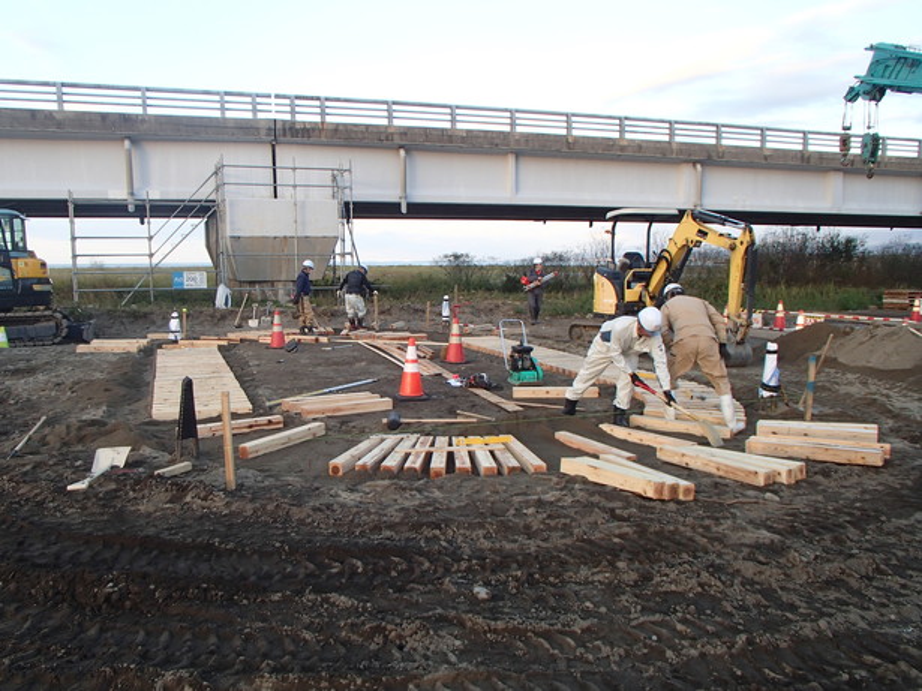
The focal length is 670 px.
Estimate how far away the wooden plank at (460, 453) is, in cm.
634.4
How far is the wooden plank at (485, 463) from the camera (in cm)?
632.4
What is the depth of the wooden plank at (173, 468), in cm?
615.6
